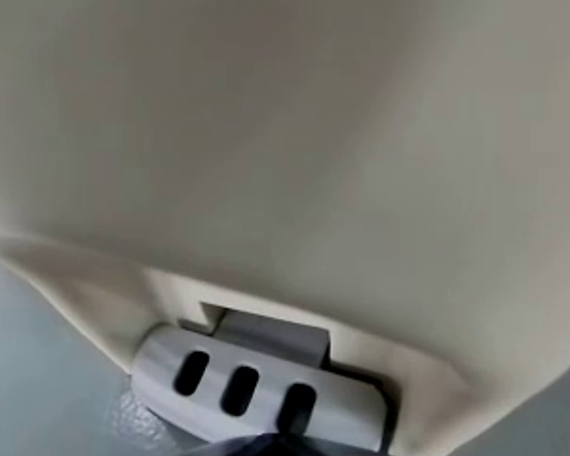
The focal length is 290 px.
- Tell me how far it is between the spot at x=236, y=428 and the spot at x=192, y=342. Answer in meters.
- 0.044 m
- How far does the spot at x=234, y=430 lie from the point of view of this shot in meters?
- 0.102 m
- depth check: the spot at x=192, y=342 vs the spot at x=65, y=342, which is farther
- The spot at x=65, y=342
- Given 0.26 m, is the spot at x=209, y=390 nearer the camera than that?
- Yes
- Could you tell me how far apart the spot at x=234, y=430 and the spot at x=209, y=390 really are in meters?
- 0.021 m
